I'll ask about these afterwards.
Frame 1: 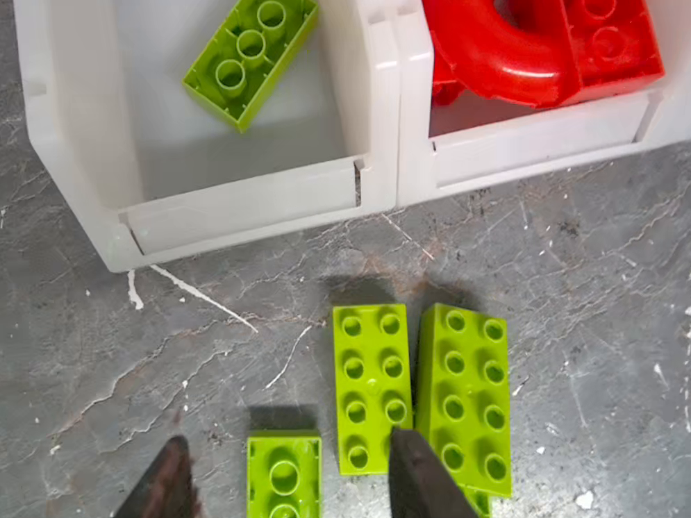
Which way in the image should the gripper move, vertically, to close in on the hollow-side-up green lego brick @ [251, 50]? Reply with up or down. up
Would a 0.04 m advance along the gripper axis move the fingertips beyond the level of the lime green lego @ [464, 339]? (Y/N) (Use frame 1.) N
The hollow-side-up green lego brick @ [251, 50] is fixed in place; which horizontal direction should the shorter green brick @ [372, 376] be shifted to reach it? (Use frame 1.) left
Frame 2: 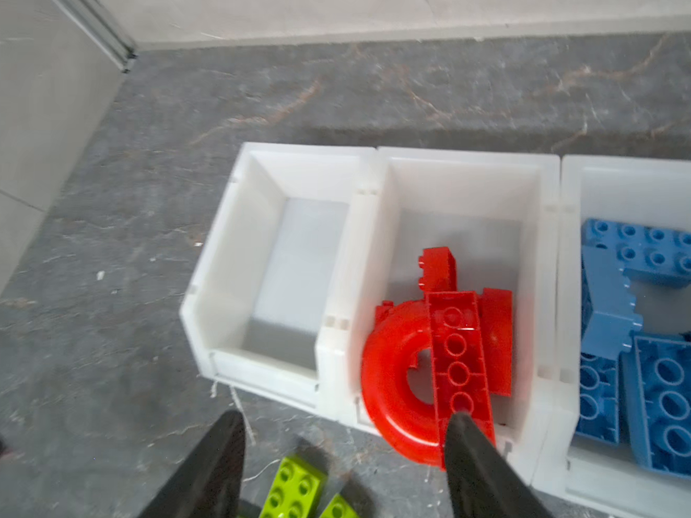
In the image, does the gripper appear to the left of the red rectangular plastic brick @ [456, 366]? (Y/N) Y
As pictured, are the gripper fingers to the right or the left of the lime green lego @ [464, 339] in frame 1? left
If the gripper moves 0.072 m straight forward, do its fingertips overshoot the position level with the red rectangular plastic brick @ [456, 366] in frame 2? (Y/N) N
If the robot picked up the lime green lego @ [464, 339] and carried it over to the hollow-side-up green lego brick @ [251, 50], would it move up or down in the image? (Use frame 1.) up
